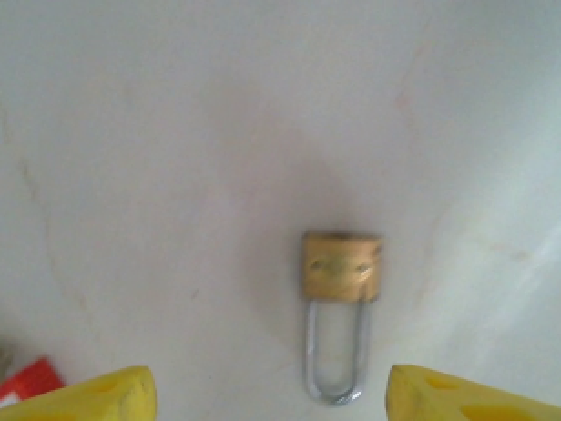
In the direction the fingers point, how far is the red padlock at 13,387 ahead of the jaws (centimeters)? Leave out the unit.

5.6

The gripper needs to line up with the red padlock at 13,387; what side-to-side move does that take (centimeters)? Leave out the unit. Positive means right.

-11.1

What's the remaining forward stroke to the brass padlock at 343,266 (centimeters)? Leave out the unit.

6.3

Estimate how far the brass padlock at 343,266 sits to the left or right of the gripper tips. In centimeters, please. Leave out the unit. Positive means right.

2.8

